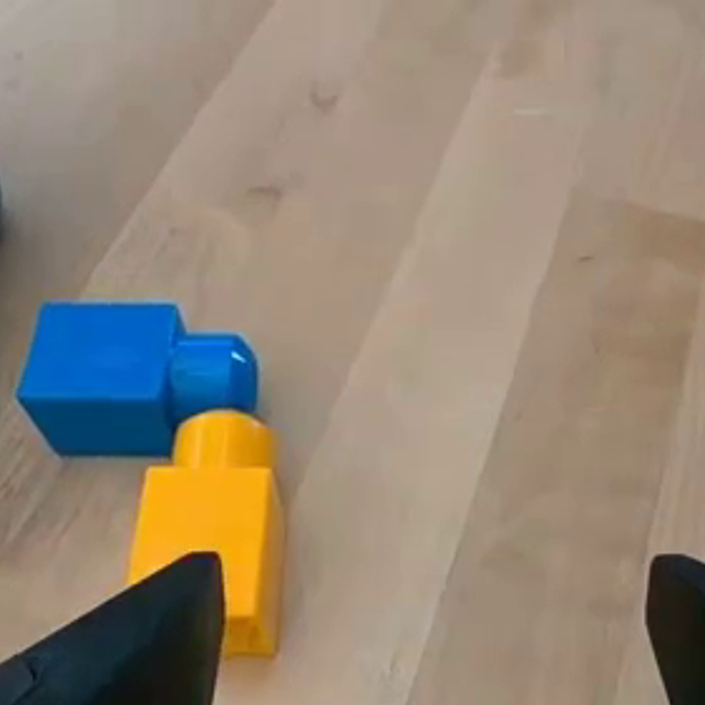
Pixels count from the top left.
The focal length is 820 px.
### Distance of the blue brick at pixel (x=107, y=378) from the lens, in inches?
Looks like 8.3 inches.

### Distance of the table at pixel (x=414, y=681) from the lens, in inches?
Looks like 7.9 inches.

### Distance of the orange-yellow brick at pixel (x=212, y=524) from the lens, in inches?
Looks like 7.5 inches.

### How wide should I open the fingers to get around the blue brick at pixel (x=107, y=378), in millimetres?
About 42 millimetres across.

